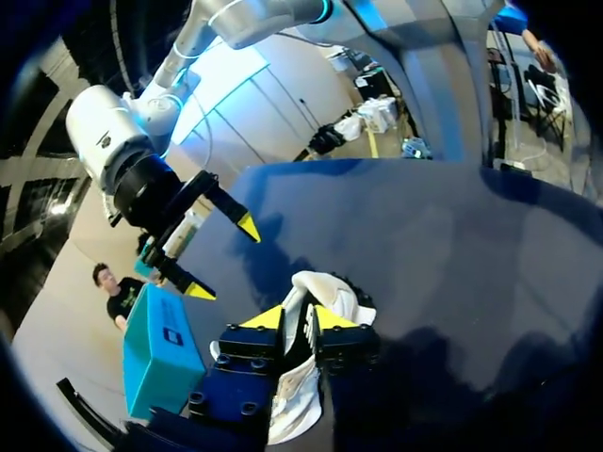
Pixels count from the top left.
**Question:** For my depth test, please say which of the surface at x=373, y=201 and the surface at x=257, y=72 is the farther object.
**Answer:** the surface at x=257, y=72

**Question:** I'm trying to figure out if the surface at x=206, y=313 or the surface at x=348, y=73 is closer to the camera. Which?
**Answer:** the surface at x=206, y=313

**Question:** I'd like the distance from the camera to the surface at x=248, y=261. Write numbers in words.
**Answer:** nineteen inches

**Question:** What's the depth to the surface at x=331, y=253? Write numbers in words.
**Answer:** fourteen inches

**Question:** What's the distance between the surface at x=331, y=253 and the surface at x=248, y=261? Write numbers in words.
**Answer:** nine inches

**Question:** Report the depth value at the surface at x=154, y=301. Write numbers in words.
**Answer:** eighteen inches

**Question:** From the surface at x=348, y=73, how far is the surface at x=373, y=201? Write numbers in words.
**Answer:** one hundred eight inches

